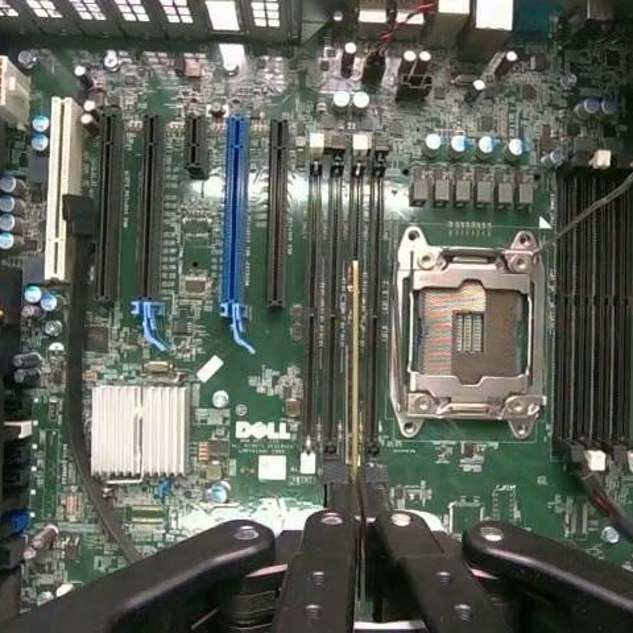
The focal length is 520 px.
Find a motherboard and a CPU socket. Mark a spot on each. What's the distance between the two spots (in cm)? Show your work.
Motherboard: pixel (322, 284), depth ≈ 25.5 cm
CPU socket: pixel (466, 350), depth ≈ 25.6 cm
Gap in the image plane ≈ 7.8 cm
Depth gap = 25.6 - 25.5 = 0.1 cm
Straight-line distance = sqrt(gap in the image plane^2 + depth gap^2) = sqrt(7.8^2 + 0.1^2) = 7.8 cm
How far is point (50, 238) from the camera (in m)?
0.239
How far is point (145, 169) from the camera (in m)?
0.247
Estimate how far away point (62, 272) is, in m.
0.239
